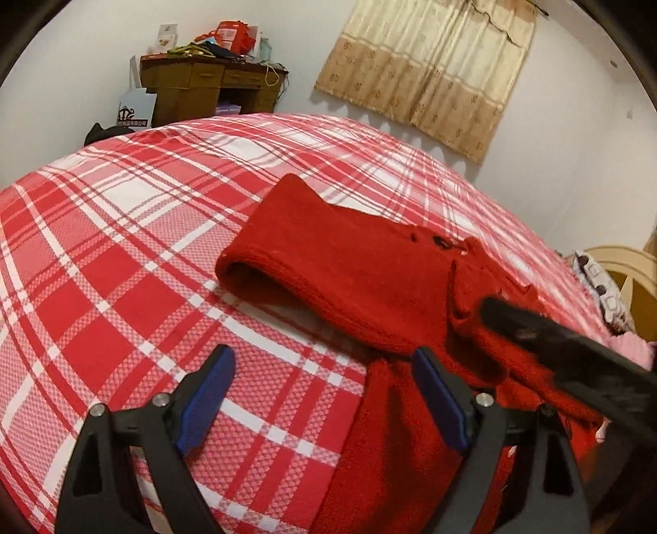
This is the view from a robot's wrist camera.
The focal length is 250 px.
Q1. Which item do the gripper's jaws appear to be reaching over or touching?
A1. The red knitted garment

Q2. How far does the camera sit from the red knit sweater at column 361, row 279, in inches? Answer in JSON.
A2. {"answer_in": 6}

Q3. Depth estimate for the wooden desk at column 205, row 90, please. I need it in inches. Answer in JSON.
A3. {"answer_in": 44}

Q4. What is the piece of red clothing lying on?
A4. A checkered bed cover

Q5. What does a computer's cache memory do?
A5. It stores frequently used data so the processor can access it quickly.

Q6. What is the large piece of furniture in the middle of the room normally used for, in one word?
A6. Sleeping

